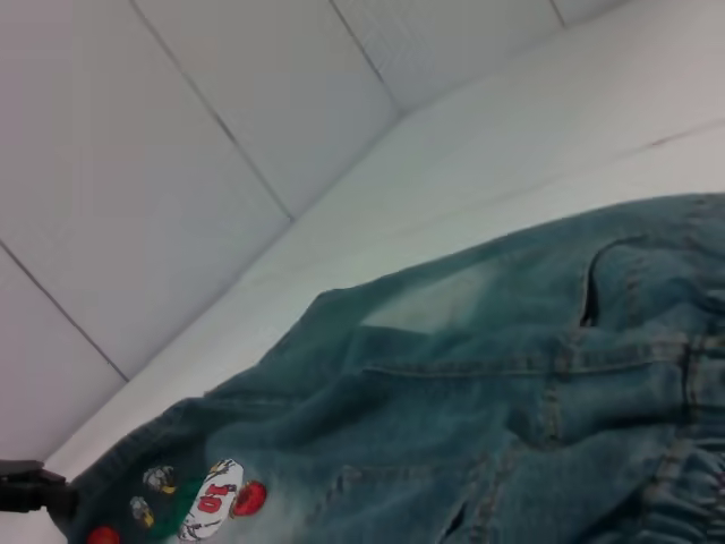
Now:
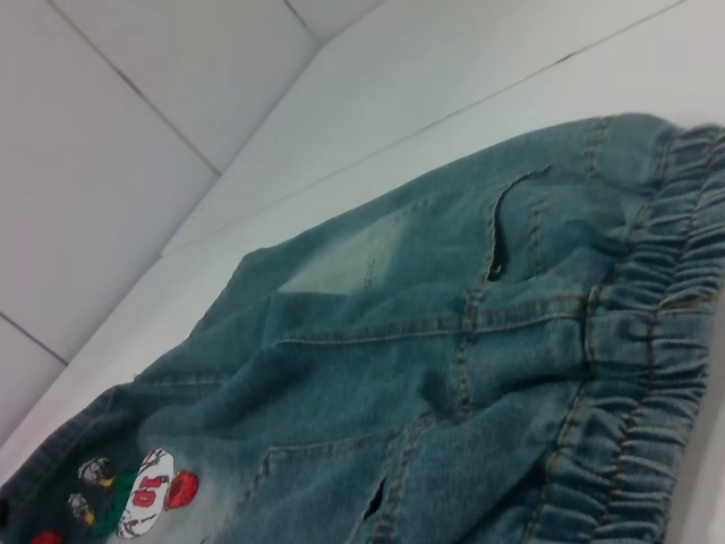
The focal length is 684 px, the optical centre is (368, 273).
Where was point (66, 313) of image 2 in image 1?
[133, 333]
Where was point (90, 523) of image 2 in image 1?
[149, 525]
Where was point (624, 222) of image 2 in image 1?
[722, 286]
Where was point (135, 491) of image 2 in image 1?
[201, 497]
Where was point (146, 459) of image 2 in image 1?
[214, 468]
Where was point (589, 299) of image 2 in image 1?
[693, 347]
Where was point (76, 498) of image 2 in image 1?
[138, 500]
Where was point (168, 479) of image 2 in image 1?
[235, 489]
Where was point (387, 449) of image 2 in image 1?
[469, 475]
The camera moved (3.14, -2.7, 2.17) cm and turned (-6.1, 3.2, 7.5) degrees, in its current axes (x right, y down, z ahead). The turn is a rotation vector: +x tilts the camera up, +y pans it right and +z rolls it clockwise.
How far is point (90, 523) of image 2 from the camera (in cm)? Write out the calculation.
Match in image 1: (149, 525)
Lens distortion: small
Without the rotation = (149, 525) rotated by (6.1, -3.2, -7.5) degrees = (144, 477)
Disparity in x = 144 - 90 = 54 px
Pixels from centre = 144 - 368 = -224 px
Depth = (focal length · move right - pixels from centre · move ahead) / disparity = (684 · 3.14 - (-224) · 2.17) / 54 = (2147.76 - (-486.08)) / 54 = 2633.84 / 54 = 48.8 cm
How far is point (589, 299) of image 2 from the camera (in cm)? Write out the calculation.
Match in image 1: (693, 347)
Lens distortion: small
Without the rotation = (693, 347) rotated by (6.1, -3.2, -7.5) degrees = (649, 234)
Disparity in y = 234 - 299 = -65 px
Pixels from centre = 234 - 273 = -39 px
Depth = (focal length · move down - pixels from centre · move ahead) / disparity = (684 · (-2.7) - (-39) · 2.17) / (-65) = (-1846.8 - (-84.63)) / (-65) = -1762.17 / (-65) = 27.1 cm
